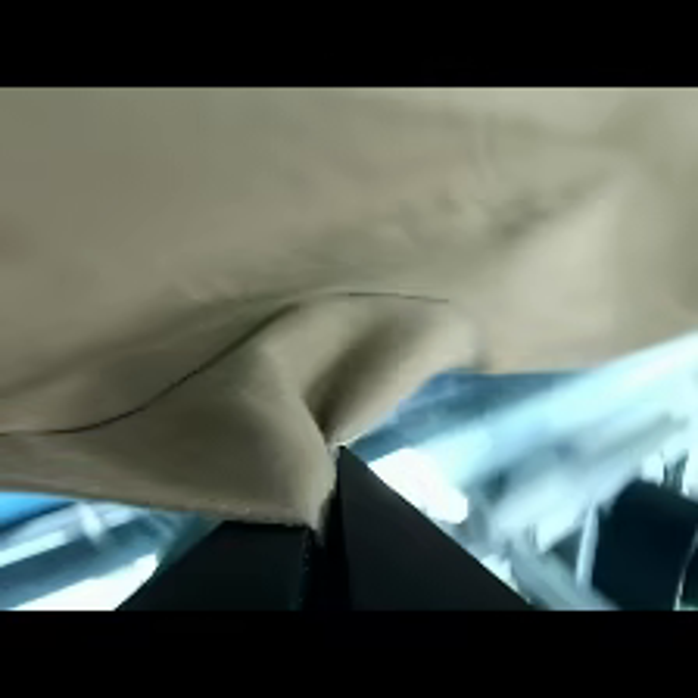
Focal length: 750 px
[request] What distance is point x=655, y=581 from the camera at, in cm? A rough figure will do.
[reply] ~60 cm
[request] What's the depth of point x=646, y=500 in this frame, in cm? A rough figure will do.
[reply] ~63 cm
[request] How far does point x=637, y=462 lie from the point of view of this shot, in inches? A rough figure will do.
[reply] ~27 in
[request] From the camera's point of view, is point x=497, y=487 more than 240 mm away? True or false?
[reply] true
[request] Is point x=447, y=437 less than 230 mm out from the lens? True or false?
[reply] false
